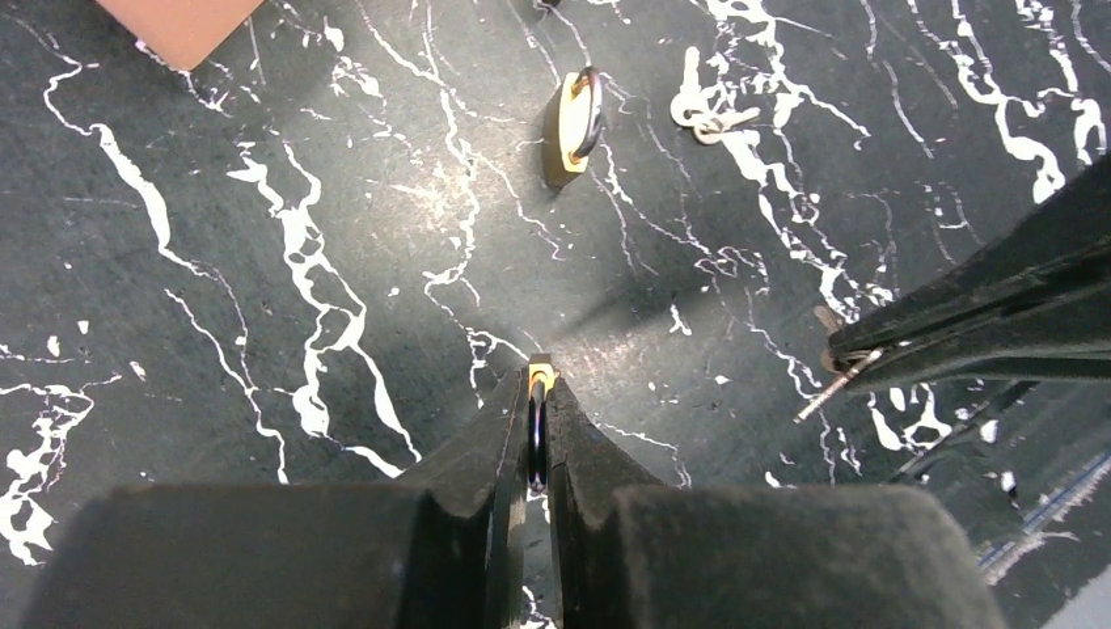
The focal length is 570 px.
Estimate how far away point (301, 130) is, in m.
0.219
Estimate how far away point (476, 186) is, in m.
0.234
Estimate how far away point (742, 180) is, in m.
0.261
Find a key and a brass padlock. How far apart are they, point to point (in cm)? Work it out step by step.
Key: pixel (688, 104), depth ≈ 25.3 cm
Brass padlock: pixel (573, 121), depth ≈ 21.2 cm
Offset in the image plane ≈ 5.8 cm
Depth offset = 25.3 - 21.2 = 4.1 cm
Distance = √(offset in the image plane² + depth offset²) = √(5.8² + 4.1²) = 7.1 cm
